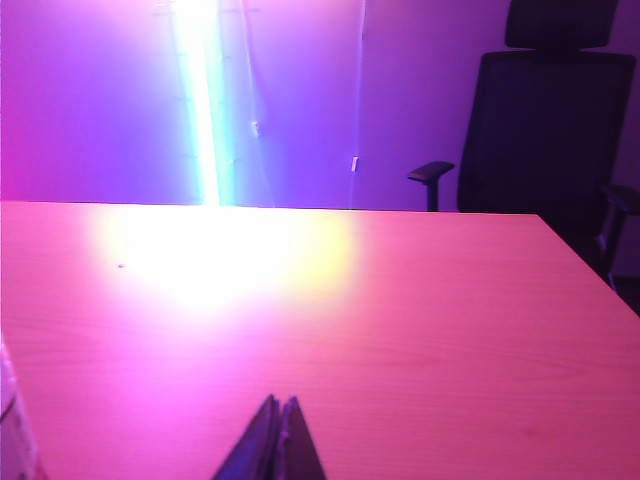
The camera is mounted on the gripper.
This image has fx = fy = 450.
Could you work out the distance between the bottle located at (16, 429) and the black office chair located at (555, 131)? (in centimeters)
153.2 cm
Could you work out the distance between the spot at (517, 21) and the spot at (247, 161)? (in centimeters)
108.7 cm
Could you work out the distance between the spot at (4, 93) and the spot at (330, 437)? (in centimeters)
208.1 cm
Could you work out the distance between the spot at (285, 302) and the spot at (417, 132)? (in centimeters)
145.8 cm
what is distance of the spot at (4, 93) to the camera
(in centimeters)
179.7 cm
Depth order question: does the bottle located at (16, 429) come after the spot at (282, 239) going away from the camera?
no
